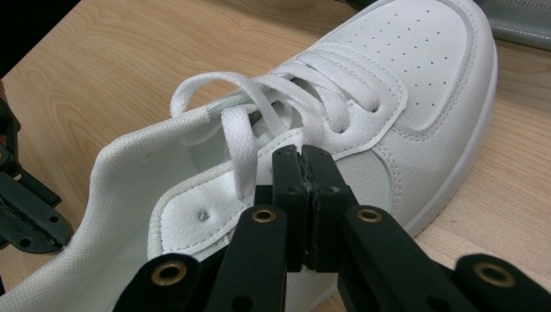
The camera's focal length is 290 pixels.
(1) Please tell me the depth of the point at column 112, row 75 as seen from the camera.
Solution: ~12.6 in.
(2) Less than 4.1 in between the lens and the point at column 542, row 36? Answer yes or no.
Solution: No.
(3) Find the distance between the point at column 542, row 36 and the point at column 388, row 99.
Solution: ~4.8 in.
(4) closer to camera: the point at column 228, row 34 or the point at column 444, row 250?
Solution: The point at column 444, row 250.
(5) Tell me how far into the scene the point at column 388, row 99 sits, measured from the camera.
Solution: ~5.0 in.
